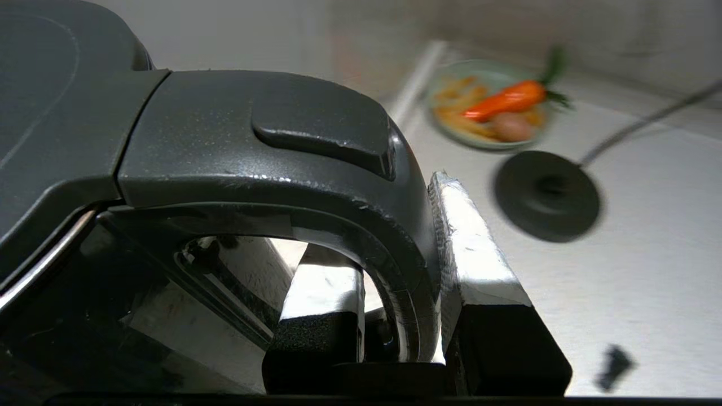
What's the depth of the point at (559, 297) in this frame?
0.423 metres or so.

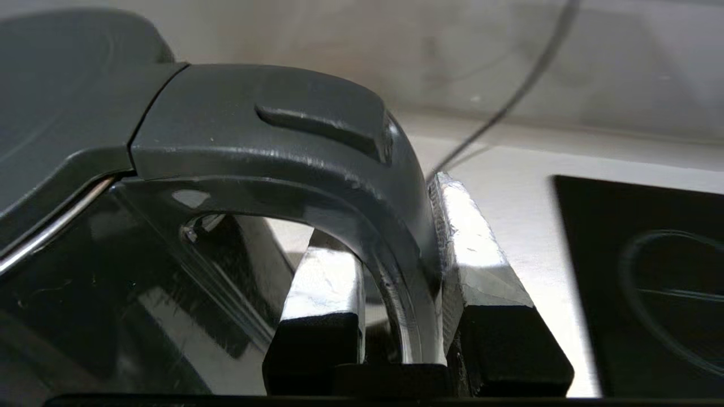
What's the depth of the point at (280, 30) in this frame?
0.483 metres or so.

